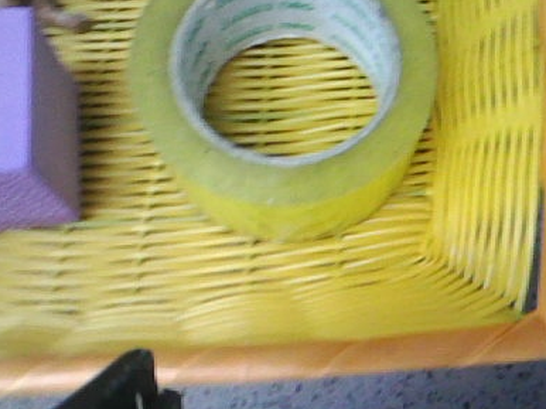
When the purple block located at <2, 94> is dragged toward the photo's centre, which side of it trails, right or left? Left
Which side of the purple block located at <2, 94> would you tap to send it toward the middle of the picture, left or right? Left
